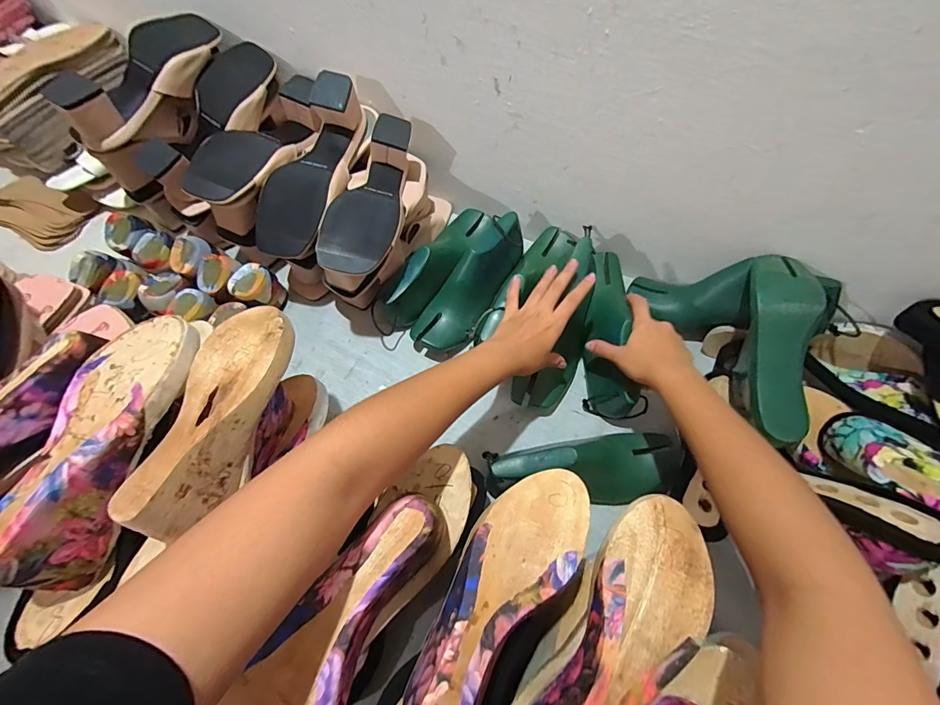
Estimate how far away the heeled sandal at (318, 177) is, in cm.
52.8
